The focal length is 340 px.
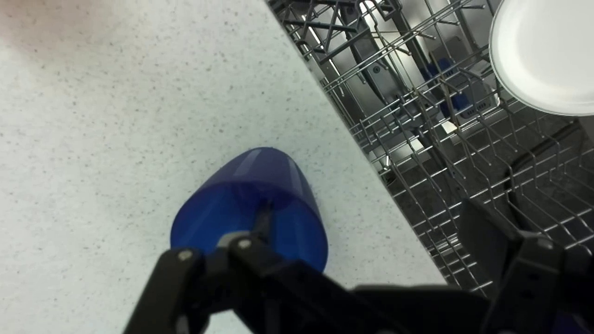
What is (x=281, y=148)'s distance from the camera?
0.754 feet

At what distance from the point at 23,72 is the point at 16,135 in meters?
0.045

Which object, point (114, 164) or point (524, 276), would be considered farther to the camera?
point (114, 164)

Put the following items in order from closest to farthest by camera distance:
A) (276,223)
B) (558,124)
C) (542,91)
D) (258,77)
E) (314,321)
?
(314,321), (276,223), (258,77), (542,91), (558,124)

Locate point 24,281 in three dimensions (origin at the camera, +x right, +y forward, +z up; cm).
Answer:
(-22.6, 28.1, -9.3)

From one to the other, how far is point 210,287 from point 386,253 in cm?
18.1

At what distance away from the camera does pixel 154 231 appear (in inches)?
10.19

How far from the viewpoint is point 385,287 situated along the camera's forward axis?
99mm

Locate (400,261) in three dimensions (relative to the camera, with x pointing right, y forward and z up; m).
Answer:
(0.079, 0.265, -0.073)

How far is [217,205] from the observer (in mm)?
157

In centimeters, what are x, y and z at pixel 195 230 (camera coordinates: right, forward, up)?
(-4.8, 15.9, -2.9)

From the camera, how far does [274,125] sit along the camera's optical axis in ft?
0.733

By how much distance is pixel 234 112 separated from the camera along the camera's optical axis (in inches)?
8.67

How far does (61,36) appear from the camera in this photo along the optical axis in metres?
0.204

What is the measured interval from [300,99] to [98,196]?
0.537 feet

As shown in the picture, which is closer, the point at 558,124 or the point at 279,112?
the point at 279,112

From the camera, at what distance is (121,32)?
0.202 metres

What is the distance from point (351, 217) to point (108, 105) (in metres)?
0.181

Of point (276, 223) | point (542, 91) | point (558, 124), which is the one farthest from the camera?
point (558, 124)

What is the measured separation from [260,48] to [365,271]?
0.605 ft

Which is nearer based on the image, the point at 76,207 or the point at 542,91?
the point at 76,207

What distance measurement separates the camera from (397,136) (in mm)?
559

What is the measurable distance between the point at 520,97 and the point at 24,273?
518 millimetres
